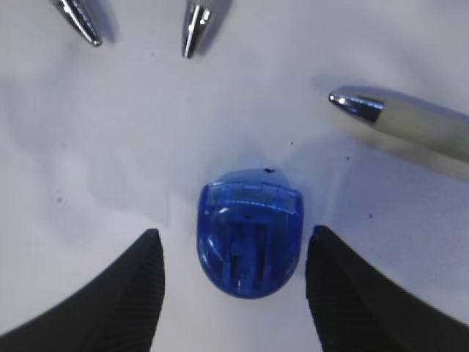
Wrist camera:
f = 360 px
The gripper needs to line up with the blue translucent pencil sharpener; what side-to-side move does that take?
right: 0.006 meters
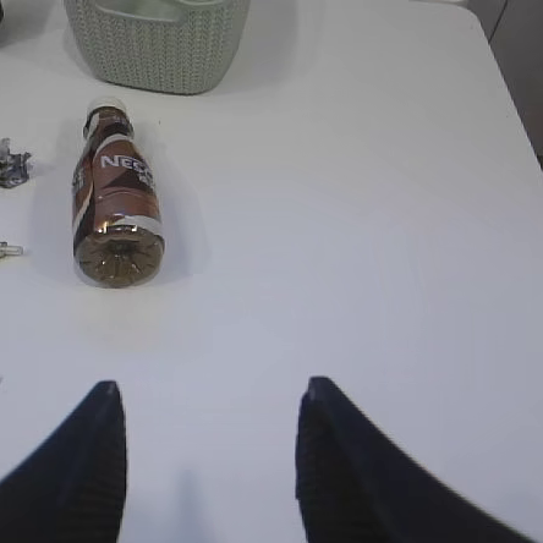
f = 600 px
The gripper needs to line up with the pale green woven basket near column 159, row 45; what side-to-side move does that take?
left: 0.032 meters
